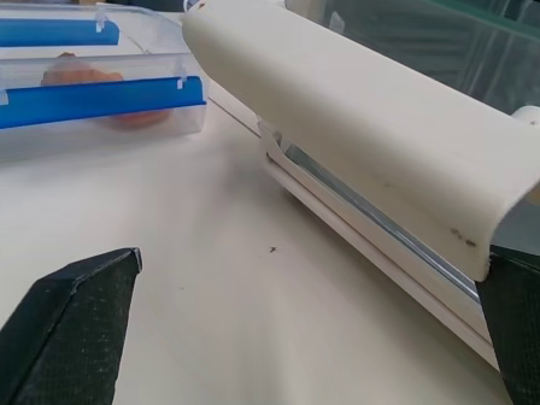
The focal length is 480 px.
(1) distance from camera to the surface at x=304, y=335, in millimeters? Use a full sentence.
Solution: Relative to the camera, the surface at x=304, y=335 sits at a depth of 221 mm.
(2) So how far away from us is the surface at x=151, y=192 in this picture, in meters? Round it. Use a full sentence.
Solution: The depth of the surface at x=151, y=192 is 0.31 m.
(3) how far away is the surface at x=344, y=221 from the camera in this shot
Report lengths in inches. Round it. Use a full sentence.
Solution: From the lens, the surface at x=344, y=221 is about 10 in away.
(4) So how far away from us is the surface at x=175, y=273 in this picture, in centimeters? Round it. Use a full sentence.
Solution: Measured from the camera, the surface at x=175, y=273 is 25 cm away.
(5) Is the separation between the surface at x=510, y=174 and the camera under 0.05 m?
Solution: No.
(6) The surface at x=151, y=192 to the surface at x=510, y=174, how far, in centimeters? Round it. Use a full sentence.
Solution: Measured in 3D, the distance from the surface at x=151, y=192 to the surface at x=510, y=174 is 26 cm.
